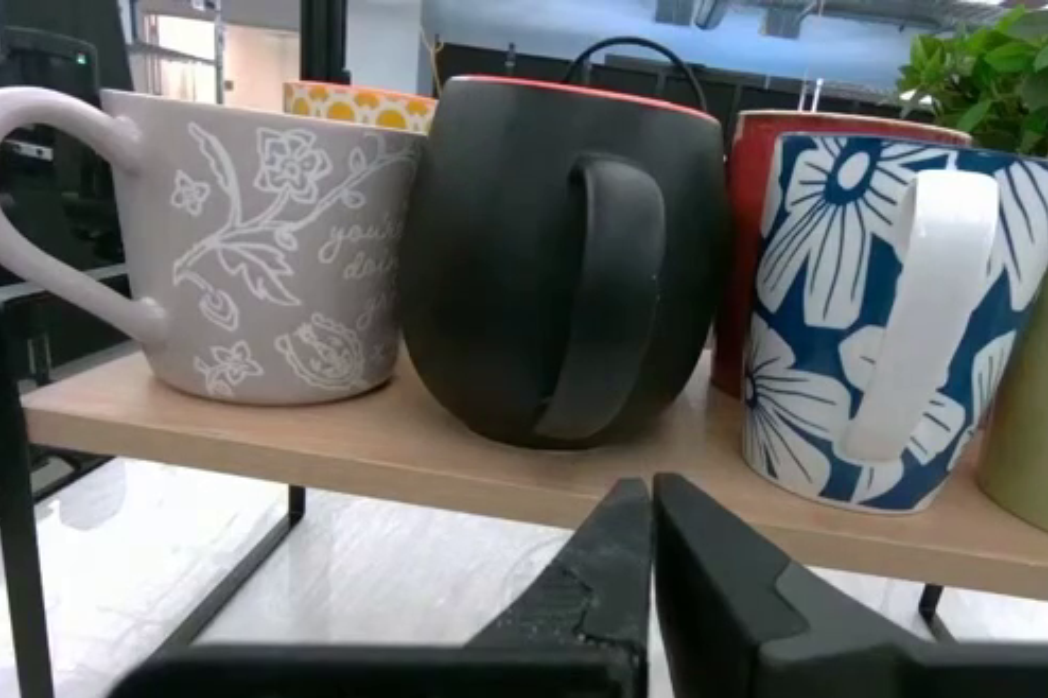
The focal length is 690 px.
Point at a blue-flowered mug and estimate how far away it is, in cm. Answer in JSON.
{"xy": [913, 225], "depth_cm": 15.3}
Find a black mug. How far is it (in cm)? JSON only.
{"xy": [563, 242], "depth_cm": 17.2}
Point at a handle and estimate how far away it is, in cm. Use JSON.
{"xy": [624, 202], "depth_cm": 15.2}
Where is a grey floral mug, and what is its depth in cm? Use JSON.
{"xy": [262, 194], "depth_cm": 18.7}
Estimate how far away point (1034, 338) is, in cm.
20.5
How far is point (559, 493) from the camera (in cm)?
19.4
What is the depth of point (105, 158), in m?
0.185
